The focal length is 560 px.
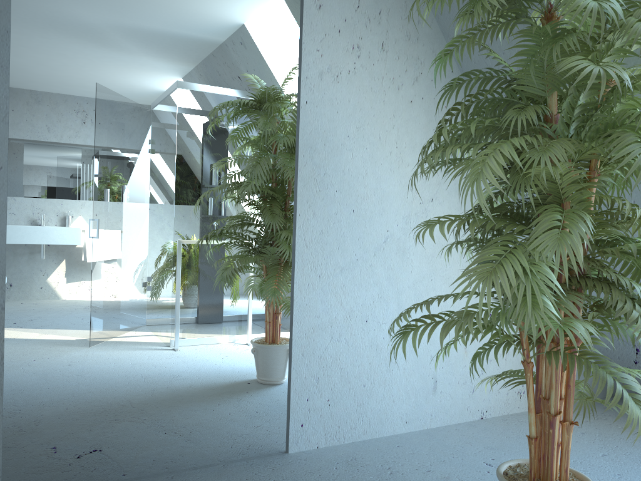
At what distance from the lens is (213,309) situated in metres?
2.27

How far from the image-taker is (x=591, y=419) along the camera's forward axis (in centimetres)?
304

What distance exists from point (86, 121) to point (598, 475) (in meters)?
2.48

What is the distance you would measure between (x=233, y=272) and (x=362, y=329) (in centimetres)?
69

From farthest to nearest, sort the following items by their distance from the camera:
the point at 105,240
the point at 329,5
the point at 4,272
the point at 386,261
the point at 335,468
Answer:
1. the point at 386,261
2. the point at 329,5
3. the point at 335,468
4. the point at 105,240
5. the point at 4,272

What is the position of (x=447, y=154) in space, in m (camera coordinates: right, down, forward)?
(0.35, -0.24, 1.53)

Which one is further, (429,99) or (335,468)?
(429,99)

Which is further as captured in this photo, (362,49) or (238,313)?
(362,49)

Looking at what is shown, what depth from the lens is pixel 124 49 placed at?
2.07 m

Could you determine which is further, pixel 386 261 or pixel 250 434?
pixel 386 261

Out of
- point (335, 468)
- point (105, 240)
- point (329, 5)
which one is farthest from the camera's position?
point (329, 5)

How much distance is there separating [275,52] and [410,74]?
0.70 meters

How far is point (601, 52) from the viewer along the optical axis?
1432mm

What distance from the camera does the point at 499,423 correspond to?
2917 millimetres

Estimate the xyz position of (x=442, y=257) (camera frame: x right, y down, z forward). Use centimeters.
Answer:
(62, 9, 281)

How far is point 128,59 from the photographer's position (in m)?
2.08

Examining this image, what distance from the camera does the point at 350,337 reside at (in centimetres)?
257

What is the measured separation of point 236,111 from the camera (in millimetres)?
2287

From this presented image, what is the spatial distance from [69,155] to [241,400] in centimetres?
119

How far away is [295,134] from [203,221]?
1.83 ft

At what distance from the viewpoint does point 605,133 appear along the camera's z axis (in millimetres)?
1474

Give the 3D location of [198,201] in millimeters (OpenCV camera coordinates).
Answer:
(-491, -154, 2226)

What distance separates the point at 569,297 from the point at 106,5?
1.86 metres
